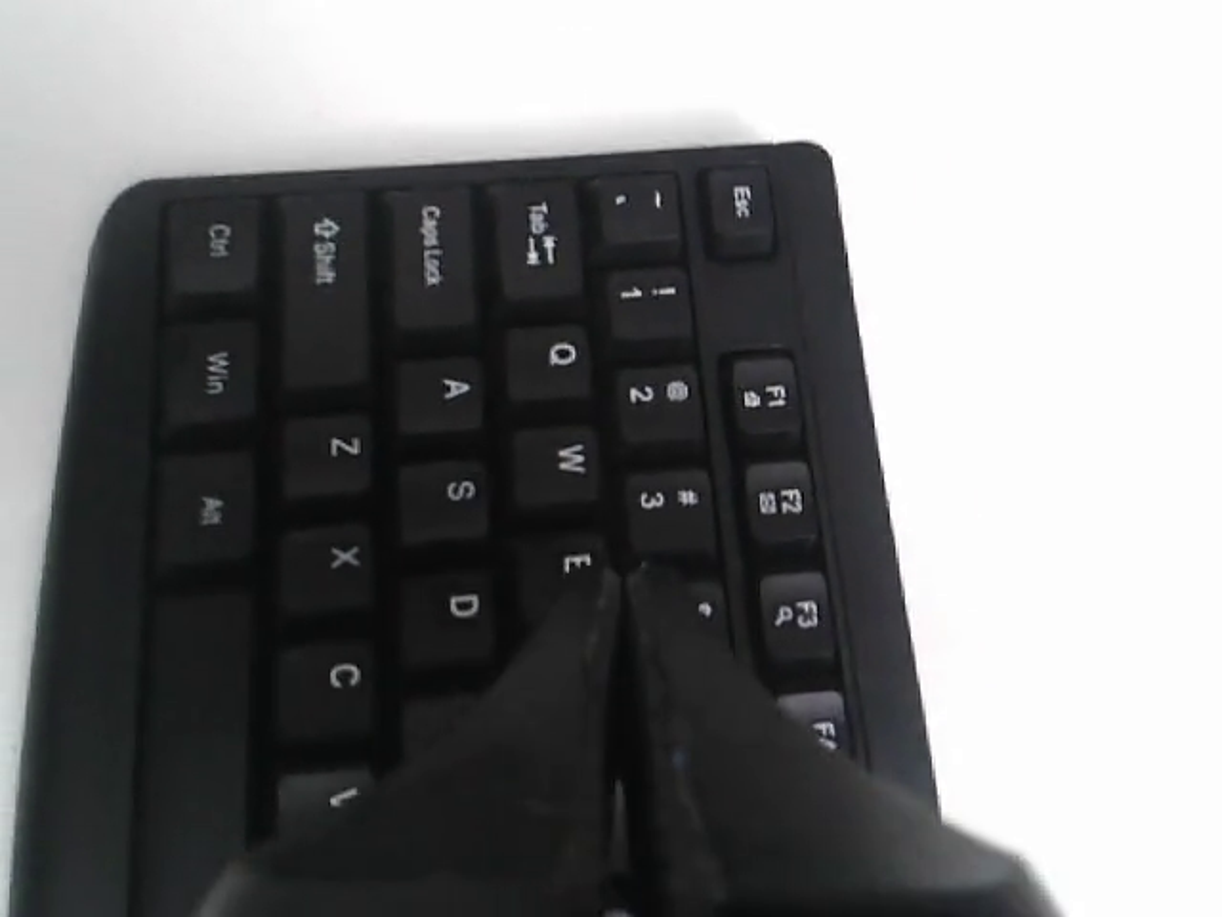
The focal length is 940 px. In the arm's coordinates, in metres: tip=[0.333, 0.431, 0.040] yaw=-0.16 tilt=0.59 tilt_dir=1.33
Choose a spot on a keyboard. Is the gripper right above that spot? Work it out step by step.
Keyboard: pixel (461, 383)
Spot straight below the gripper: (598, 672)
Gap right in the picture ≈ -0.025 m
Gap up in the picture ≈ 0.049 m
Picture right, in the arm's axes = (cos(yaw), sin(yaw)) = (cos(-0.16), sin(-0.16)) = (0.987, -0.159)
Picture up, in the arm's axes = (-sin(yaw), cos(yaw)) = (0.159, 0.987)
Move = gap right × picture right + gap up × picture up = -0.025 × (0.987, -0.159) + 0.049 × (0.159, 0.987) = (-0.017, 0.052) m
Target = tip + move = (0.333, 0.431) + (-0.017, 0.052) = (0.316, 0.483) m
Distance to move = √((-0.017)² + 0.052²) = 0.055 m
Lined up (within 0.02 m)? 0.055 ≥ 0.02, so no
